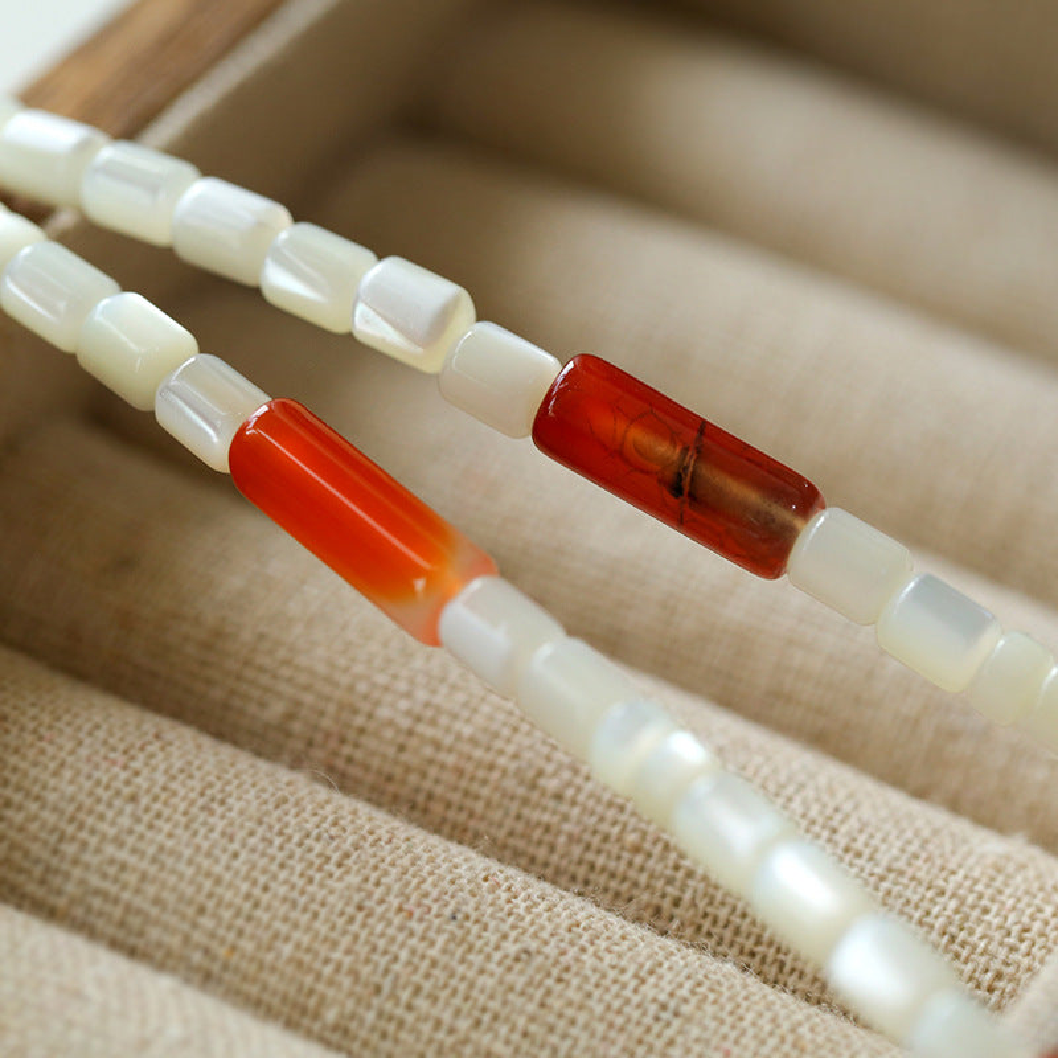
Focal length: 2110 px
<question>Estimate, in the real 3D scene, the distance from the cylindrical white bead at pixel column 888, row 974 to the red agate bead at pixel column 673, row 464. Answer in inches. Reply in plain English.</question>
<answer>The distance separating the cylindrical white bead at pixel column 888, row 974 and the red agate bead at pixel column 673, row 464 is roughly 1.0 inches.</answer>
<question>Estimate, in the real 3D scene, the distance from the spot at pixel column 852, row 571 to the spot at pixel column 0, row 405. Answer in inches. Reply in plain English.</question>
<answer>The distance separating the spot at pixel column 852, row 571 and the spot at pixel column 0, row 405 is roughly 2.1 inches.</answer>
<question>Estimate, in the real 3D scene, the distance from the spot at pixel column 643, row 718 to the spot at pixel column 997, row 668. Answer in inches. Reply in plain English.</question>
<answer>The distance separating the spot at pixel column 643, row 718 and the spot at pixel column 997, row 668 is roughly 0.6 inches.</answer>
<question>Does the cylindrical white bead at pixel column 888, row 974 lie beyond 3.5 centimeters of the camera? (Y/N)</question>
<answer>Y</answer>
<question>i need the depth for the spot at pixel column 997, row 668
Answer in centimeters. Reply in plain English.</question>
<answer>The spot at pixel column 997, row 668 appears at a camera distance of 9.0 centimeters.</answer>
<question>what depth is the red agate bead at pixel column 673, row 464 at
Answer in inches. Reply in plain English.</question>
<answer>The estimated depth of the red agate bead at pixel column 673, row 464 from the camera is 3.7 inches.</answer>
